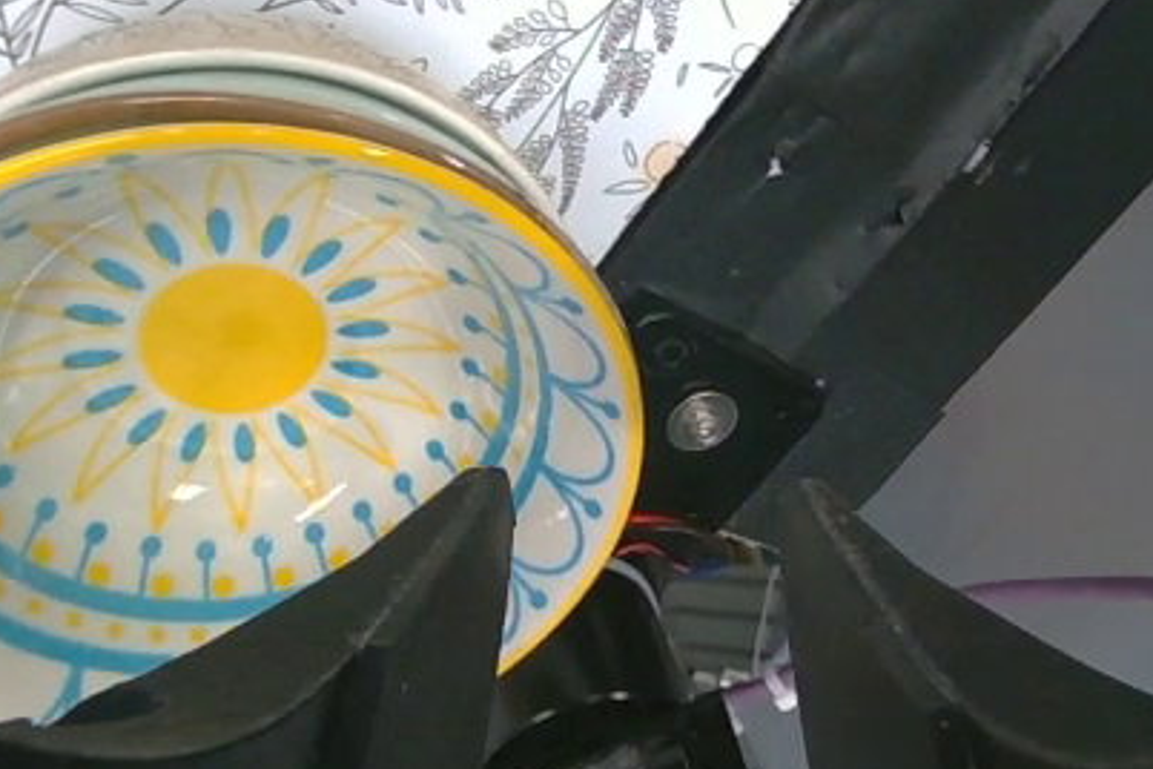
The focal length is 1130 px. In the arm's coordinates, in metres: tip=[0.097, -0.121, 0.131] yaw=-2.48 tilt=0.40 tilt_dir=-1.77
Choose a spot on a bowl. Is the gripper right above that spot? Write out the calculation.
Bowl: at (136, 377)
Spot straight below the gripper: (478, 139)
Gap right in the image: about -0.069 m
Gap up in the image: about -0.011 m
Image right, in the arm's axes = (cos(yaw), sin(yaw)) = (cos(-2.48), sin(-2.48)) = (-0.789, -0.614)
Image up, in the arm's axes = (-sin(yaw), cos(yaw)) = (0.614, -0.789)
Move = gap right * image right + gap up * image up = -0.069 * (-0.789, -0.614) + (-0.011) * (0.614, -0.789) = (0.048, 0.051) m
Goal = tip + move = (0.097, -0.121) + (0.048, 0.051) = (0.145, -0.070) m
Distance to move = sqrt(0.048^2 + 0.051^2) = 0.070 m
Lined up (within 0.02 m)? 0.070 >= 0.02, so no
